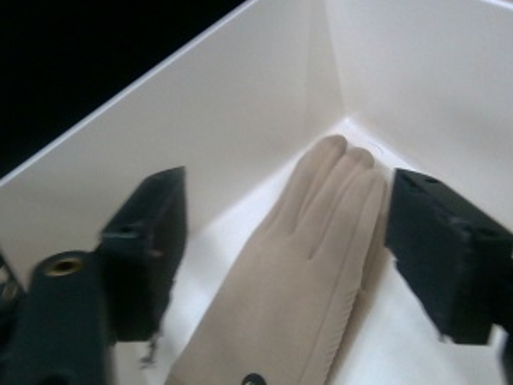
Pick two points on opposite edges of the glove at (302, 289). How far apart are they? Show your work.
True size ≈ 7.9 cm
Endpoints: (242, 253), (349, 317)
Size in the image = √((349 − 242)² + (317 − 253)²) = 125 px
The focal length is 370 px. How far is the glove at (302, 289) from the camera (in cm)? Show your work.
Depth = focal length × true size / size in the image = 370 × 7.9 / 125 = 23.4 cm
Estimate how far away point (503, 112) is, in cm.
17.5
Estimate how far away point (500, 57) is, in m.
0.16
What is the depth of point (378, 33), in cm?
21.2
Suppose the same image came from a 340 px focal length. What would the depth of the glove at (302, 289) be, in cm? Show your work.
Depth = focal length × true size / size in the image = 340 × 7.9 / 125 = 21.5 cm
